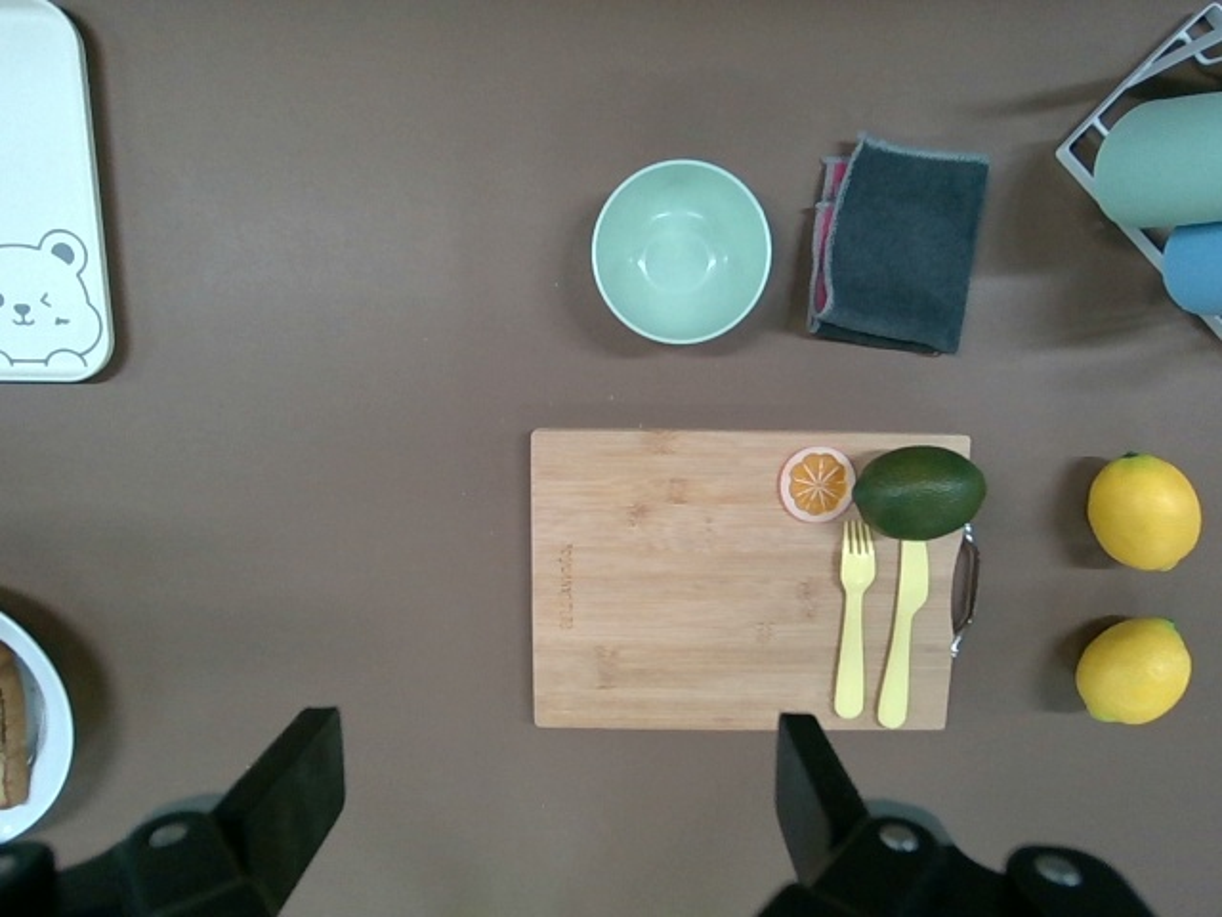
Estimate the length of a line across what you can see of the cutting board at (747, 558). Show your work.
Real span ≈ 23.9 cm
Opposite edges: (745, 730), (749, 432)
Span in pixels = √((749 − 745)² + (730 − 432)²) = 298 px
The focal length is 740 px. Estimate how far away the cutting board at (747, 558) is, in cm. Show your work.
Depth = focal length × real span ÷ span in pixels = 740 × 23.9 ÷ 298 = 59.3 cm
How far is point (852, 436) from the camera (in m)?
0.552
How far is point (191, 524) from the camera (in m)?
0.581
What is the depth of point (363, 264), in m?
0.550
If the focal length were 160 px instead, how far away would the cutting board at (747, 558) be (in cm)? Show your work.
Depth = focal length × real span ÷ span in pixels = 160 × 23.9 ÷ 298 = 12.8 cm
